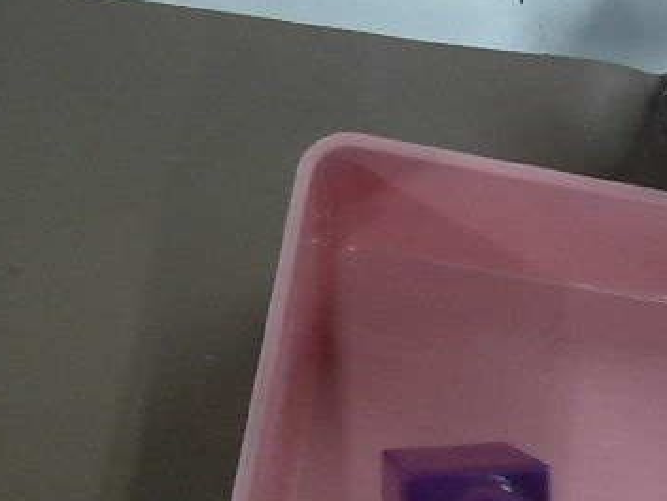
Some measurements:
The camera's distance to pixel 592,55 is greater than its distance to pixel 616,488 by 15.6 cm.
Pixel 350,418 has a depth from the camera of 32.6 cm.
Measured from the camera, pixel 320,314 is 32.6 cm away.
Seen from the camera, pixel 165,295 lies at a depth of 34.0 cm.
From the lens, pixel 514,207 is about 26.4 cm away.
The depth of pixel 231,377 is 33.2 cm.
